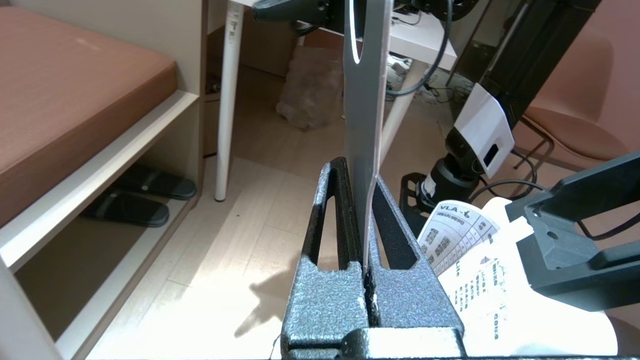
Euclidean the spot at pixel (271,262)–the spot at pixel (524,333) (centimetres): 92.4
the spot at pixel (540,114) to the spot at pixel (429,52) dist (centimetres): 104.4
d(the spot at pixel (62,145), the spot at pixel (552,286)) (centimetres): 68.9
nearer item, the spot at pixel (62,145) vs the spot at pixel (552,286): spot at pixel (552,286)
